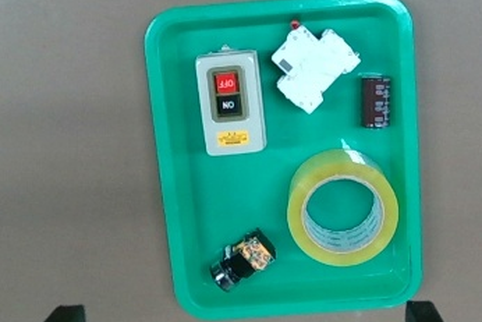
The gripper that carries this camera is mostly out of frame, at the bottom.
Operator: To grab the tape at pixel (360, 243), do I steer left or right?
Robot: right
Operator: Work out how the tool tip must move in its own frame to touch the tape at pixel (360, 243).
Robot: right 8.9 cm, down 10.9 cm and forward 38.1 cm
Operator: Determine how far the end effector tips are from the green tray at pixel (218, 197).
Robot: 42.7 cm
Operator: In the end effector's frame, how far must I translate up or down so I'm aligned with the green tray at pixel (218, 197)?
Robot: down 7.0 cm
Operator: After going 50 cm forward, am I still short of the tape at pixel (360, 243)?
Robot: no
